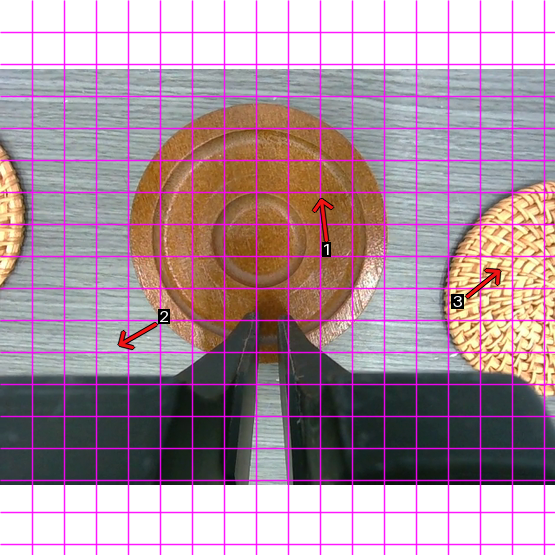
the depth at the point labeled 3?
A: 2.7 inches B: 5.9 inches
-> B
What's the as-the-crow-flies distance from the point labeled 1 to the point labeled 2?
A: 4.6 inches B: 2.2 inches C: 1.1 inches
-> A
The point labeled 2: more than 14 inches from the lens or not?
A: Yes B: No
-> B
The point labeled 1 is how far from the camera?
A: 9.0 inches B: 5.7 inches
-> B
